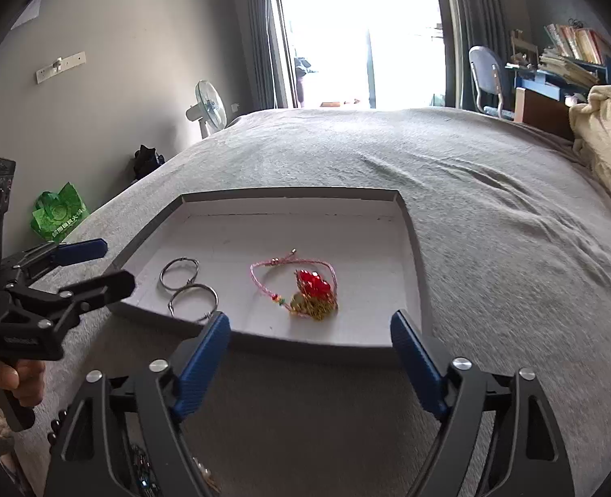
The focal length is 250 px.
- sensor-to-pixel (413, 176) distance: 0.355 m.
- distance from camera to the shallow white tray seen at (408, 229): 0.219 m.
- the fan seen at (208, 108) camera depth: 1.454 m.
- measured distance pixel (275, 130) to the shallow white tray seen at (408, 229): 0.592 m.
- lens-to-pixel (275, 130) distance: 0.675 m.
